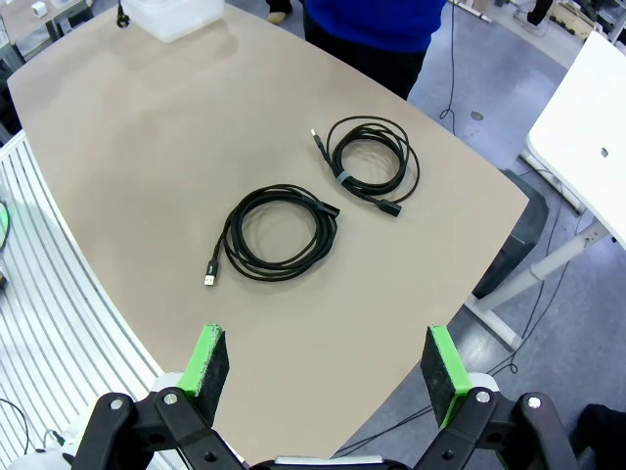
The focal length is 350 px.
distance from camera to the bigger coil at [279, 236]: 0.488m
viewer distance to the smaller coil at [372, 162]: 0.552m
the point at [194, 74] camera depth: 0.627m
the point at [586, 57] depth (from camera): 0.842m
